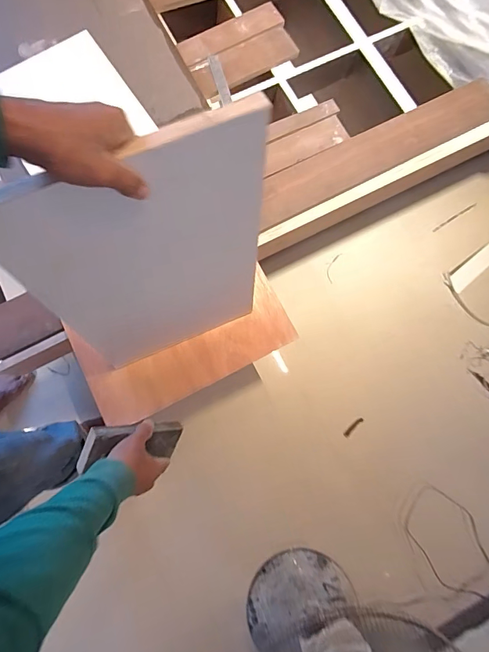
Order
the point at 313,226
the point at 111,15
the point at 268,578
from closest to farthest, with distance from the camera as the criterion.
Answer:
the point at 313,226, the point at 268,578, the point at 111,15

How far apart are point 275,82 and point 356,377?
0.88 m

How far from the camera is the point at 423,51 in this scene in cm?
113.5

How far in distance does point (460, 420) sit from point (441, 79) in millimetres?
1007

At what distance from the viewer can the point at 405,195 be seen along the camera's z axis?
133.2 centimetres

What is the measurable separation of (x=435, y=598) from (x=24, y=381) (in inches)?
51.03

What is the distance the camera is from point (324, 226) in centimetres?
104.7

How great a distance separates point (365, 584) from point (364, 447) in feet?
1.12

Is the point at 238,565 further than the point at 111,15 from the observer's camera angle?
No

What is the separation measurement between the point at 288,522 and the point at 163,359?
0.64 m

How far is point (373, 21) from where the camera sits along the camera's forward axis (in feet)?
3.76

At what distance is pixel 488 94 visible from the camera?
42.14 inches

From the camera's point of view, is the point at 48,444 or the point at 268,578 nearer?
the point at 48,444

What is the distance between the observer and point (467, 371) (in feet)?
4.18

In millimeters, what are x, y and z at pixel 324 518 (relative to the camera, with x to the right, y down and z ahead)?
(215, 530, 1163)

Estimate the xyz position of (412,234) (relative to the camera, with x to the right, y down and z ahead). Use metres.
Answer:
(0.542, -0.307, 1.329)

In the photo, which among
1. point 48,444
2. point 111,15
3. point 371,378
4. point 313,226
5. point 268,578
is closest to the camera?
point 48,444

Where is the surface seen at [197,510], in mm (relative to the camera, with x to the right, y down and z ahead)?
(-149, 545, 1203)

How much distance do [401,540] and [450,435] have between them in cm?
33.5

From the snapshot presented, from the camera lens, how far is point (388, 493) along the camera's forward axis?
47.34 inches

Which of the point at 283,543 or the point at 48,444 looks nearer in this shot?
the point at 48,444

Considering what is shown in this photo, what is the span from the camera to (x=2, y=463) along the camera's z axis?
528 mm

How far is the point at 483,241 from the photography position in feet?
4.39
